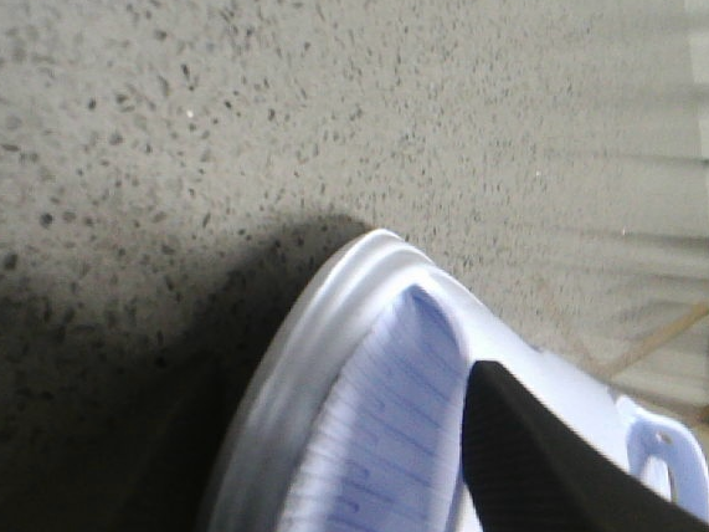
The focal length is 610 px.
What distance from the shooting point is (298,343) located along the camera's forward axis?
0.123m

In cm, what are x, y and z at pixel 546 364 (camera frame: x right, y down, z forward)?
(5.2, 2.7, 17.0)

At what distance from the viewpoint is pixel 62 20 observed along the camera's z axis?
0.095 metres

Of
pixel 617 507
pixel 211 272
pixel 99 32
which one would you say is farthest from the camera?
pixel 211 272

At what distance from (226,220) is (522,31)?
0.164 m

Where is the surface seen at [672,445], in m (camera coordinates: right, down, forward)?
(0.165, 0.092, 0.329)

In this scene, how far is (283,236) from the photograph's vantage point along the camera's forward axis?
5.65 inches

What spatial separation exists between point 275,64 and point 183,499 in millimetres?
89

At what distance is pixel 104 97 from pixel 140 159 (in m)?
0.012

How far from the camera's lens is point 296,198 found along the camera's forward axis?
0.145m

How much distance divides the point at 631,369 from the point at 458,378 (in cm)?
37.5

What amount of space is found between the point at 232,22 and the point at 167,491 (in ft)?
0.289

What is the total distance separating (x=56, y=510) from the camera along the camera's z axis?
6.7cm

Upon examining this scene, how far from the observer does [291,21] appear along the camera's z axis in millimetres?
135

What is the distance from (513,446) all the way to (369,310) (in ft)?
0.163

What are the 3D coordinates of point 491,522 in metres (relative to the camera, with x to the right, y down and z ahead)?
(0.022, 0.041, 0.101)

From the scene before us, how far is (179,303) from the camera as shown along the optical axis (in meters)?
0.122

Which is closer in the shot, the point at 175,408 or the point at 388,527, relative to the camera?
the point at 175,408

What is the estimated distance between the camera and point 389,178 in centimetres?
17.6

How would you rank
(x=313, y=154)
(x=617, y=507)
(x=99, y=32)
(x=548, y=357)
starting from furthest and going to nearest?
(x=548, y=357), (x=313, y=154), (x=99, y=32), (x=617, y=507)

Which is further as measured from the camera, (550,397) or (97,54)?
(550,397)

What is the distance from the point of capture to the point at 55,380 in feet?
0.340
